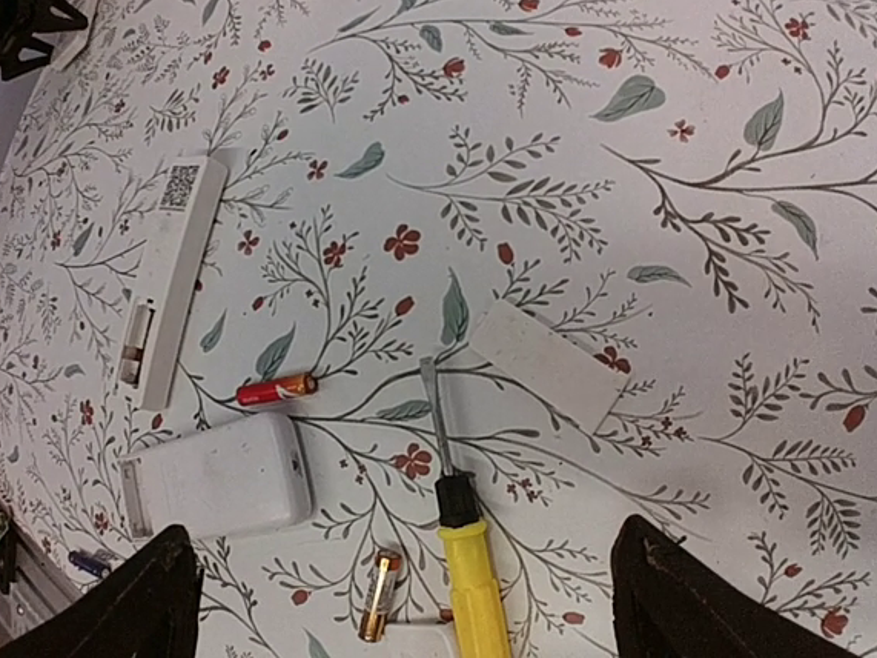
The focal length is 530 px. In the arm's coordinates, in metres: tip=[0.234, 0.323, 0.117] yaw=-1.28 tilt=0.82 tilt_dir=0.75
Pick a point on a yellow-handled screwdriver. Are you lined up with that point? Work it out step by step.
Yellow-handled screwdriver: at (475, 589)
Going straight down, the gripper lands at: (524, 490)
Offset right in the picture ≈ -0.016 m
Offset up in the picture ≈ -0.036 m
Picture right, in the arm's axes = (cos(yaw), sin(yaw)) = (cos(-1.28), sin(-1.28)) = (0.287, -0.958)
Picture up, in the arm's axes = (-sin(yaw), cos(yaw)) = (0.958, 0.287)
Move = offset right × picture right + offset up × picture up = -0.016 × (0.287, -0.958) + (-0.036) × (0.958, 0.287) = (-0.039, 0.005) m
New position = tip + move = (0.234, 0.323) + (-0.039, 0.005) = (0.195, 0.328) m
Distance to move = √((-0.039)² + 0.005²) = 0.039 m
Lined up (within 0.02 m)? 0.039 ≥ 0.02, so no
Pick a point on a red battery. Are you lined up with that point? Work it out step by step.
Red battery: at (300, 385)
Going straight down, the gripper lands at: (524, 490)
Offset right in the picture ≈ -0.096 m
Offset up in the picture ≈ 0.046 m
Picture right, in the arm's axes = (cos(yaw), sin(yaw)) = (cos(-1.28), sin(-1.28)) = (0.287, -0.958)
Picture up, in the arm's axes = (-sin(yaw), cos(yaw)) = (0.958, 0.287)
Move = offset right × picture right + offset up × picture up = -0.096 × (0.287, -0.958) + 0.046 × (0.958, 0.287) = (0.017, 0.105) m
New position = tip + move = (0.234, 0.323) + (0.017, 0.105) = (0.251, 0.428) m
Distance to move = √(0.017² + 0.105²) = 0.106 m
Lined up (within 0.02 m)? 0.106 ≥ 0.02, so no
